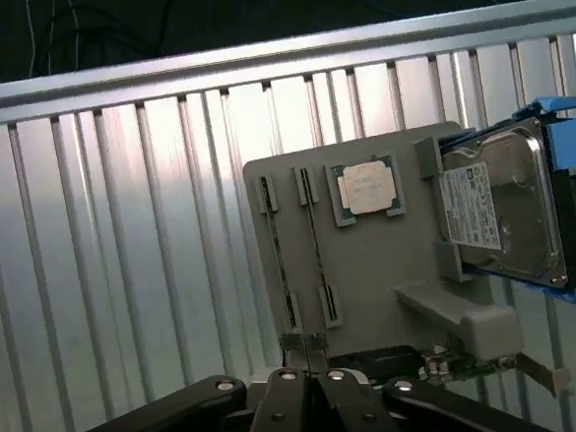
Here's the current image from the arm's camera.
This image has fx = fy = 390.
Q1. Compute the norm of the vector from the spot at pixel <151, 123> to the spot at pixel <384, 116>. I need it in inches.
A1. 8.6

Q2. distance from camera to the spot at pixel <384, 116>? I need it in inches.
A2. 14.6

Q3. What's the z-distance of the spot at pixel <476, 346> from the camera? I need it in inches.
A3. 9.0

